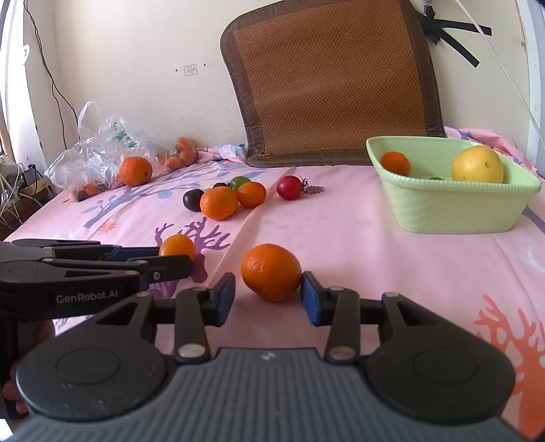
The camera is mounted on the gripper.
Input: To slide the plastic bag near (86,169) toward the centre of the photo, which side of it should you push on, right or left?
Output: left
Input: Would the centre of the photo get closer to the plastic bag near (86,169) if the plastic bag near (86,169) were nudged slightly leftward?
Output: no
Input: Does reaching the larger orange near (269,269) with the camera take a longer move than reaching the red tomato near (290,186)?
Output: no
